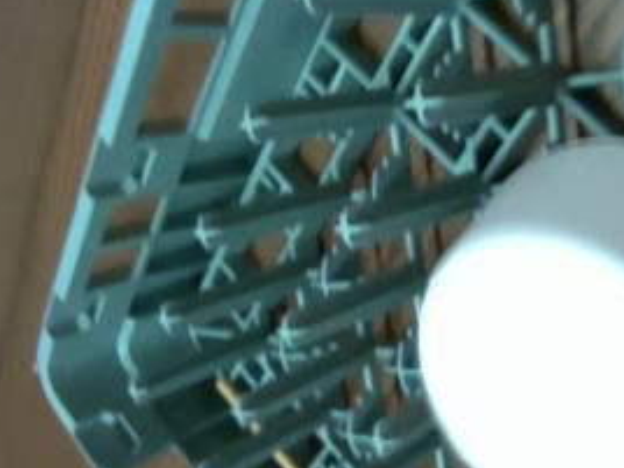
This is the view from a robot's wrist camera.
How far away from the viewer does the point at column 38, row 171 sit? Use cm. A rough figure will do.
58 centimetres
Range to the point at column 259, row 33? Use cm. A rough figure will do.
31 centimetres
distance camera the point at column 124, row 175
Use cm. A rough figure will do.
34 centimetres
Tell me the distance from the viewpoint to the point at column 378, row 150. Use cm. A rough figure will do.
35 centimetres
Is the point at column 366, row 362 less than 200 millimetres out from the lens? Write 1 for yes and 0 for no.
0
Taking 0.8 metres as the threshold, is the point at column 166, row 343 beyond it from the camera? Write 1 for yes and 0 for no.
0
